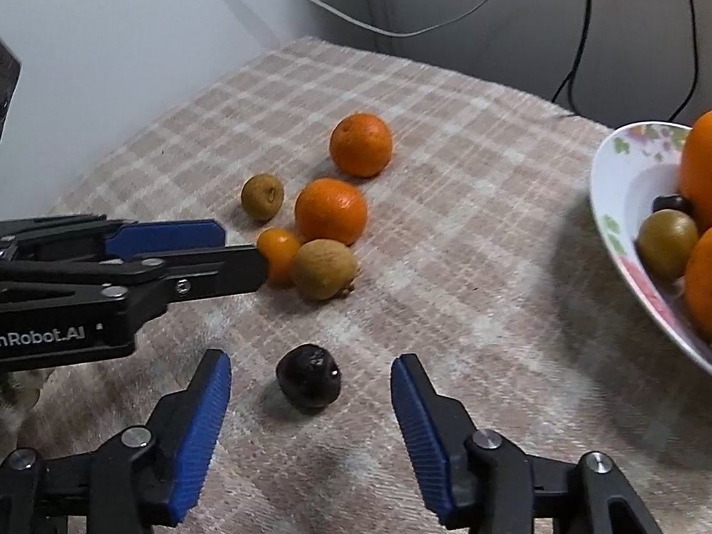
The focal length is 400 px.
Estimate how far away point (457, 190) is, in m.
0.21
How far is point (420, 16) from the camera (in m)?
0.42
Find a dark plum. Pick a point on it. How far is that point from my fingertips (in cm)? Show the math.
Where the fingertips would meet: pixel (310, 371), depth ≈ 12.9 cm
Dark plum: pixel (308, 377), depth ≈ 13.9 cm
Ahead = object depth − fingertip depth = 13.9 − 12.9 = 1.0 cm
Right of the fingertips ≈ 0.0 cm
Down from the fingertips ≈ 0.5 cm
Total distance = √(ahead² + right² + down²) = √(1.0² + 0.0² + 0.5²) = 1.1 cm
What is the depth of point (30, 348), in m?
0.09
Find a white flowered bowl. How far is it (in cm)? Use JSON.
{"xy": [620, 189], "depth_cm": 15.5}
